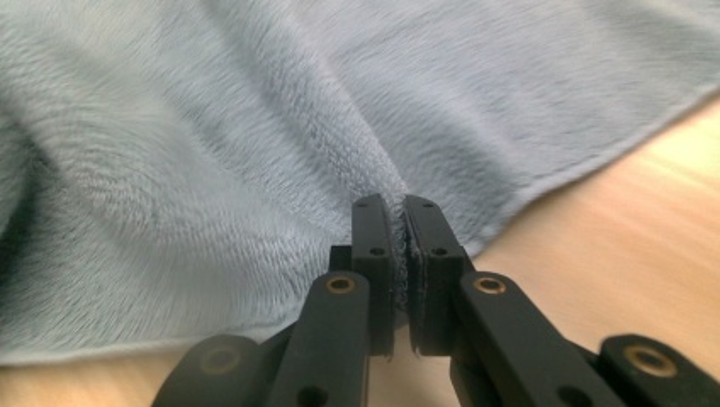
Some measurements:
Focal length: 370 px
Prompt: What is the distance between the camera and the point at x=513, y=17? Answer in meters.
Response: Depth: 0.173 meters.

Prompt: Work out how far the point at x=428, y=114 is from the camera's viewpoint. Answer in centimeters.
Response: Somewhere near 14.2 centimeters.

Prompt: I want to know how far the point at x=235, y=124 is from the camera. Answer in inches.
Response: That's 6.3 inches.

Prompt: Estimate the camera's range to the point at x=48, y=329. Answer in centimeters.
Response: It's roughly 11.8 centimeters from the lens.

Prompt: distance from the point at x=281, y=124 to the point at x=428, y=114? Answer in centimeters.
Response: About 5.9 centimeters apart.

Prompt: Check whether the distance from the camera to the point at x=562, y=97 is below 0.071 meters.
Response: no

